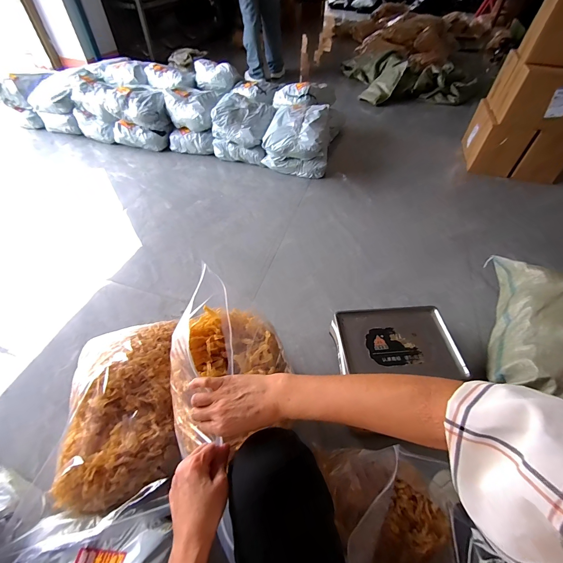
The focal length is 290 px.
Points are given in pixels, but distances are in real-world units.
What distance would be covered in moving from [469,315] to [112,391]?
1.121 m

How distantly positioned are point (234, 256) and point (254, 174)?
65.7cm

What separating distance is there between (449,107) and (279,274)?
2208 millimetres

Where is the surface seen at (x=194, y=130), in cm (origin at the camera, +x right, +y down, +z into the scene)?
(-47.9, -83.1, 158.0)

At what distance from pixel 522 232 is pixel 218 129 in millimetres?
1537

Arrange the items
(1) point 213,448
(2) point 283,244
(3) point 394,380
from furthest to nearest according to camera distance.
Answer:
(2) point 283,244 → (1) point 213,448 → (3) point 394,380

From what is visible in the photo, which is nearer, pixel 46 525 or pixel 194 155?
pixel 46 525

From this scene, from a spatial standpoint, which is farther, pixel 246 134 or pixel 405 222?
pixel 246 134

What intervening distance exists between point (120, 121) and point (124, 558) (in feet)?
6.066

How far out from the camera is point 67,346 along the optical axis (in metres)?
0.944

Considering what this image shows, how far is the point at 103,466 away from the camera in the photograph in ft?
1.861

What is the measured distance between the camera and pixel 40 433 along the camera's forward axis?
0.762 m

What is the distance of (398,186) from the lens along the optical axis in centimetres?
150.6

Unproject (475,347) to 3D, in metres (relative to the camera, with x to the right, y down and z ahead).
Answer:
(0.615, 0.209, 0.912)

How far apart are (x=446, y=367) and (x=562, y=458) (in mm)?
664

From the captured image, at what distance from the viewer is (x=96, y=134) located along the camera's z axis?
5.550 feet

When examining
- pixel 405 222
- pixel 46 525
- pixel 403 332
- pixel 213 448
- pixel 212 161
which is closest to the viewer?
pixel 213 448

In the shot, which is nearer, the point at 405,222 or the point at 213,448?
the point at 213,448

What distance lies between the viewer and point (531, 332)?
77.0cm

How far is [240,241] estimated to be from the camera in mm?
1245

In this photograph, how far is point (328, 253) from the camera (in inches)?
47.48

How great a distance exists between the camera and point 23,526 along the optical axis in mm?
580

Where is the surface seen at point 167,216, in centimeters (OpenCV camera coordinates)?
(-52.9, -30.3, 133.4)
